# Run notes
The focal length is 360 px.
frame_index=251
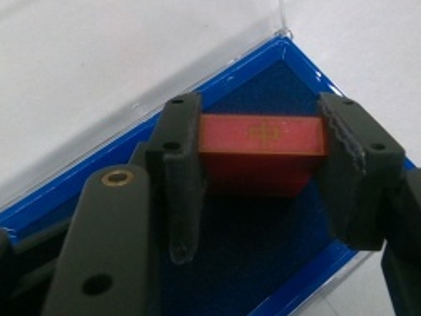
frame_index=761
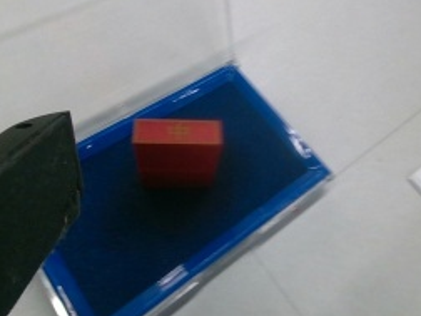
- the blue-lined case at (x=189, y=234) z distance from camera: 16.2 cm.
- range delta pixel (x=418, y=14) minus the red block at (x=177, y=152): 12.3 cm.
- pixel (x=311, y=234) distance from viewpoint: 18.2 cm.
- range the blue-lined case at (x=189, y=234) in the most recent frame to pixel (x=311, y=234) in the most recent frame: 6.4 cm.
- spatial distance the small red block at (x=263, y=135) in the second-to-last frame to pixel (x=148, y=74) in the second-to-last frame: 8.7 cm.
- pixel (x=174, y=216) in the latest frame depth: 16.6 cm.
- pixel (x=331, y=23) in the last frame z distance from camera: 25.2 cm.
